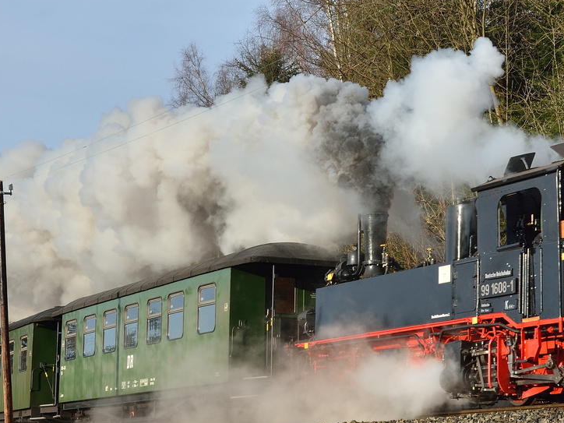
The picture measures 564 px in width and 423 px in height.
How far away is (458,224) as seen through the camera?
1483 centimetres

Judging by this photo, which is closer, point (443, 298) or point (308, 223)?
point (443, 298)

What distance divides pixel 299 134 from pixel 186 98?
32995 mm

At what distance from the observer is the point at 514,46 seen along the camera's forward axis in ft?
96.0

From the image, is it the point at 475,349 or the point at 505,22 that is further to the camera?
the point at 505,22

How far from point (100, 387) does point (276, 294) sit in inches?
238

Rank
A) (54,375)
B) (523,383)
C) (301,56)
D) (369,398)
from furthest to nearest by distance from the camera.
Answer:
(301,56) > (54,375) > (369,398) > (523,383)

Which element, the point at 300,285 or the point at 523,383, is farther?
the point at 300,285

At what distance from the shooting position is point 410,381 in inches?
616

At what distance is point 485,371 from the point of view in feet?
46.1

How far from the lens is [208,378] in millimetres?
18315

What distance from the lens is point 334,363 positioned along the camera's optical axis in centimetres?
1723

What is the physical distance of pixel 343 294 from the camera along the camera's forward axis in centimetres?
1692

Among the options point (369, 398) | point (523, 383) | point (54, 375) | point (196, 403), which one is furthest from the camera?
point (54, 375)

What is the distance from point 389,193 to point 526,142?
393 centimetres

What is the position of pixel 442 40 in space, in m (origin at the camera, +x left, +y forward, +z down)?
(-4.74, 29.80, -5.05)

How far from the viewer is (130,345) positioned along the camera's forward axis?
2153cm

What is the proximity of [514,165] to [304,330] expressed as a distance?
18.5 feet

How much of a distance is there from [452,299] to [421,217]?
11.5 m

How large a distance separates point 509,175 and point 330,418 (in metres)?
5.72

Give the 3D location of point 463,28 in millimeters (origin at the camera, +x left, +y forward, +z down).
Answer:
(-5191, 28867, -5223)

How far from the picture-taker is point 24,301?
134 ft

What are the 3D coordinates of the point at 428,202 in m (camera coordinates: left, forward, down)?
(-3.82, 26.72, -0.25)
